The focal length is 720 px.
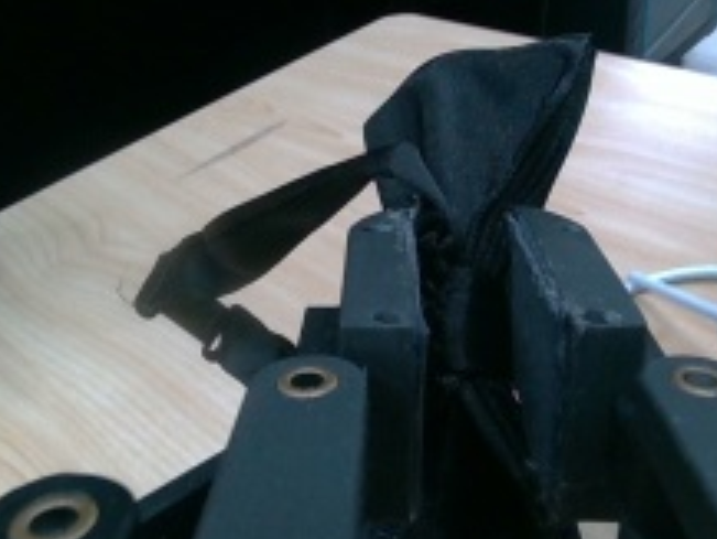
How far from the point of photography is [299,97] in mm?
533

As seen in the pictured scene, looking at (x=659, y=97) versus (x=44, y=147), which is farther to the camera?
(x=44, y=147)

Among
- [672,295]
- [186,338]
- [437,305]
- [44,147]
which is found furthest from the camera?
[44,147]

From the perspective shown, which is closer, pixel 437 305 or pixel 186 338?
pixel 437 305

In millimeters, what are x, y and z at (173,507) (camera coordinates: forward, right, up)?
(71, -17, -23)

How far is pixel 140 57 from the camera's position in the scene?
3.700 feet

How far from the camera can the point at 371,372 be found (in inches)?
3.08

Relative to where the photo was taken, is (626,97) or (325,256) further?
(626,97)

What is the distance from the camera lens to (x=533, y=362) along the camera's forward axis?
0.085 m

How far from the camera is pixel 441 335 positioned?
97 millimetres

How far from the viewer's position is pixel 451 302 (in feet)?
0.321

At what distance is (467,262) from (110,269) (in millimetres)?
333

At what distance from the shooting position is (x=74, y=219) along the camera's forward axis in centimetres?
44.4

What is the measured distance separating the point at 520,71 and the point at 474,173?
1.8 centimetres

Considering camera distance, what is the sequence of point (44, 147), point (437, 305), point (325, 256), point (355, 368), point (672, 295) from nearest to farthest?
point (355, 368) → point (437, 305) → point (672, 295) → point (325, 256) → point (44, 147)

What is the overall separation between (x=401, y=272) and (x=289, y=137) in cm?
41.1

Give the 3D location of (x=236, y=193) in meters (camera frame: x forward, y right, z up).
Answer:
(0.440, -0.073, 0.047)

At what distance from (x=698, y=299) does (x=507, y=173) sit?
24.1 centimetres

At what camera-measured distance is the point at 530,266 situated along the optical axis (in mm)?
88

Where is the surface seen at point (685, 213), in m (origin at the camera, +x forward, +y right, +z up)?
(0.357, 0.168, 0.029)

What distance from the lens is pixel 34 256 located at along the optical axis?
0.421m

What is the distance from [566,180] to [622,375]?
338 mm

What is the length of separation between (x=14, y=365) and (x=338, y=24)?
47.33 inches
